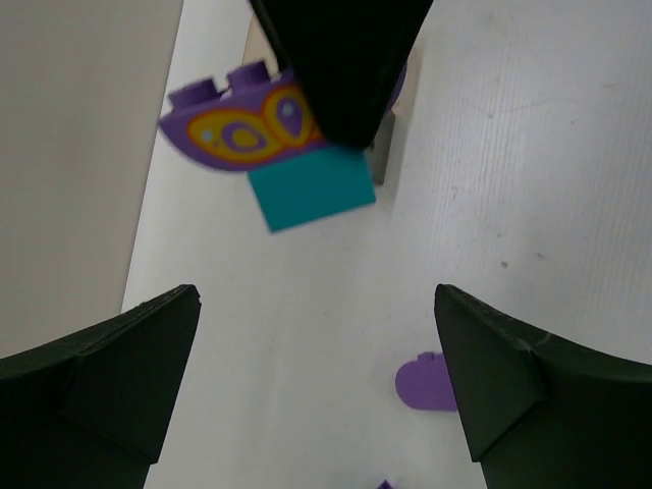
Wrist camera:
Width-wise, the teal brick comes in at 0.019 m.
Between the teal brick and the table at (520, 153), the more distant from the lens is the table.
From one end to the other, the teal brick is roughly 0.032 m.
